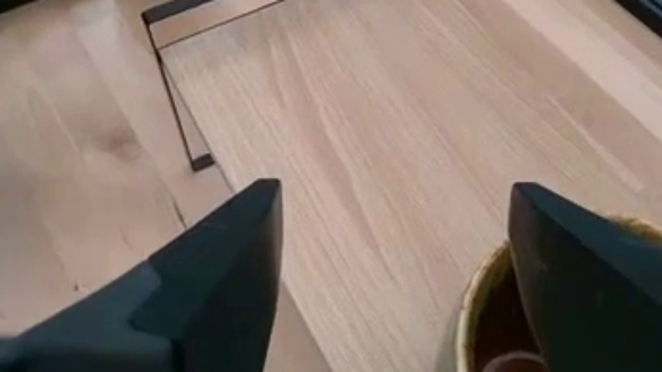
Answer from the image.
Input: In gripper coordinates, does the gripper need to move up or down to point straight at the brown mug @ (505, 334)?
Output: Go down.
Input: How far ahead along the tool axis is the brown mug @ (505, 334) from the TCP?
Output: It's 12.7 centimeters.
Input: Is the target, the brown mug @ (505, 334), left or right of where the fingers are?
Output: Right, that's it.
